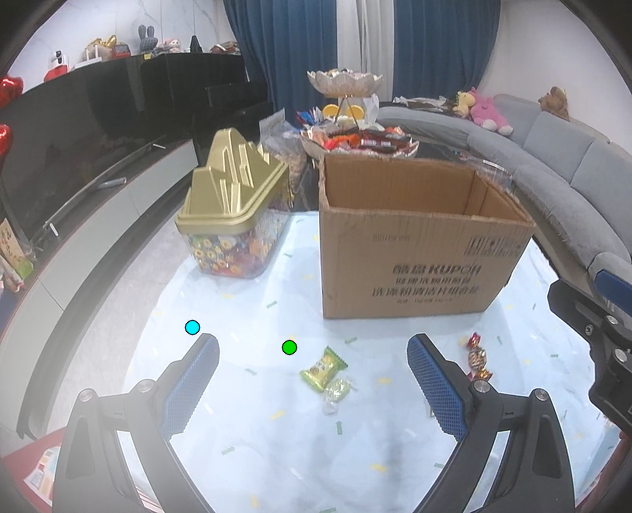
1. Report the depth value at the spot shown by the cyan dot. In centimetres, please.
28.4
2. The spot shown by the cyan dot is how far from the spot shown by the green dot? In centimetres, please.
13.3
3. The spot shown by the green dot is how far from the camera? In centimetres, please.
26.5
